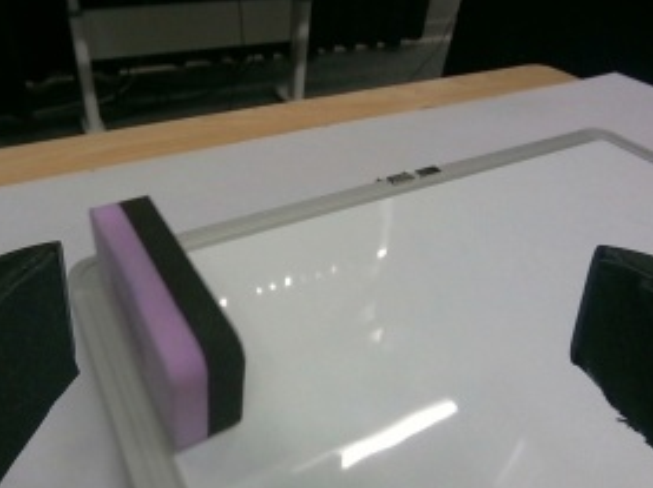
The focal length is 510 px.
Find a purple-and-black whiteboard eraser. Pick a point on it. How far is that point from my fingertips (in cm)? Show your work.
Where the fingertips would meet: at (317, 277), depth ≈ 11.4 cm
Purple-and-black whiteboard eraser: at (192, 357), depth ≈ 16.9 cm
Ahead = object depth - fingertip depth = 16.9 - 11.4 = 5.5 cm
Right of the fingertips ≈ -3.6 cm
Down from the fingertips ≈ 3.0 cm
Distance = √(ahead² + right² + down²) = √(5.5² + (-3.6)² + 3.0²) = 7.2 cm
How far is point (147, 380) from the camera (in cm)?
20.8
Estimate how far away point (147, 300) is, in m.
0.187
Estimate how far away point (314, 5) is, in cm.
223.2
